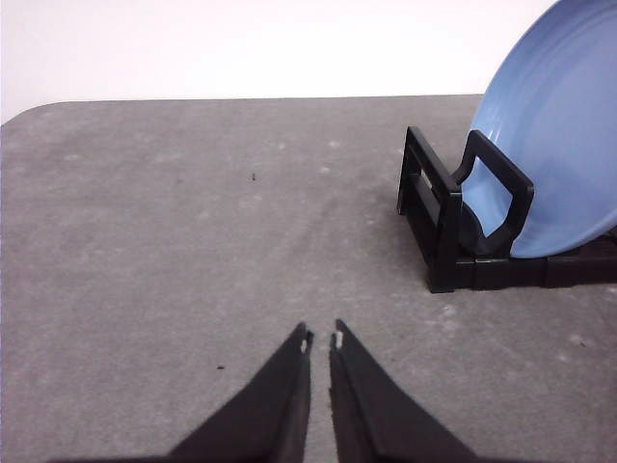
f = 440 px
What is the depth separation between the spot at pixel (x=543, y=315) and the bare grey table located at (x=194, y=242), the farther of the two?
The bare grey table located at (x=194, y=242) is 2.9 in farther back.
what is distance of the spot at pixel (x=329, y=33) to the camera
26.2 in or so.
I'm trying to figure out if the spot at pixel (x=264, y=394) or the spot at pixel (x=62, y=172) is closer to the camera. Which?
It's the spot at pixel (x=264, y=394).
